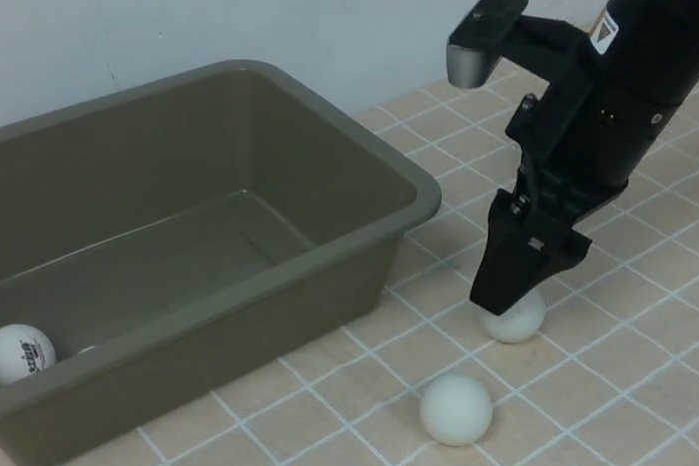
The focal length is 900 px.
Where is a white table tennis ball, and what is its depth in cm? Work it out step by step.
Position in the image: (453, 399)
Edges: (421, 409), (493, 409)
Size in the image = 493 − 421 = 72 px
True size ≈ 4.0 cm
Distance from the camera = focal length × true size ÷ size in the image = 900 × 4.0 ÷ 72 = 50.0 cm
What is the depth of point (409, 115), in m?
0.80
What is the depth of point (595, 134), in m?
0.44
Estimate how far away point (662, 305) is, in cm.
61.2
